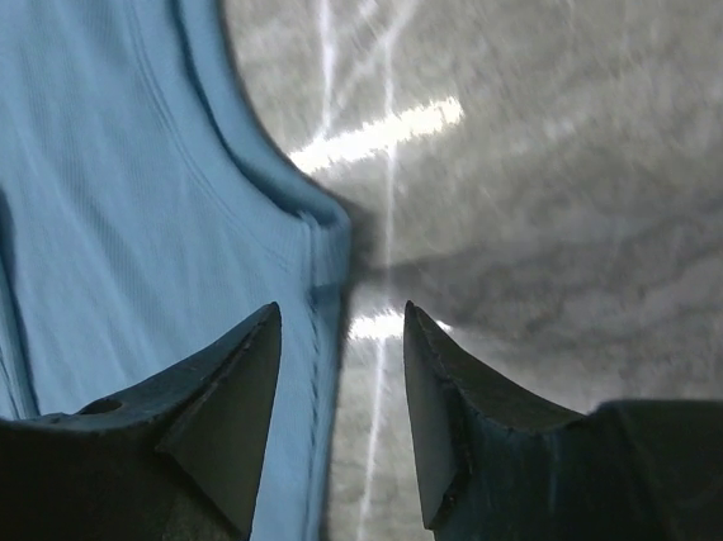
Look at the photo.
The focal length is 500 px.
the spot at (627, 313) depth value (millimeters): 134
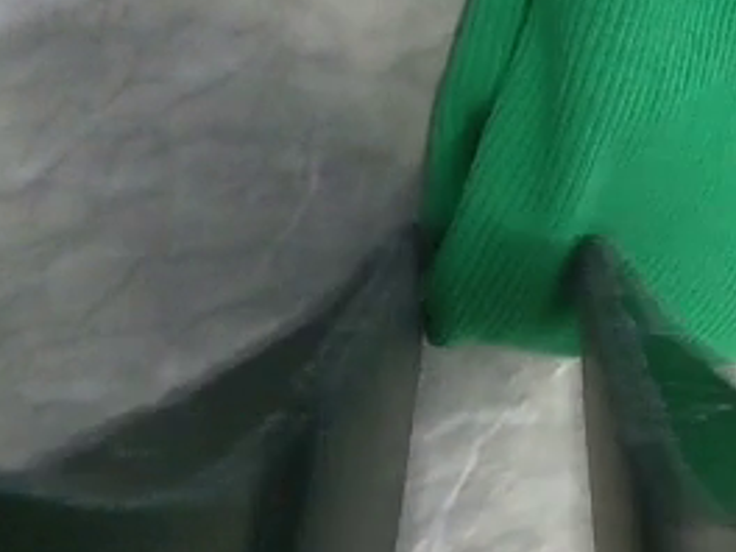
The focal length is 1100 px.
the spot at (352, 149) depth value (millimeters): 142
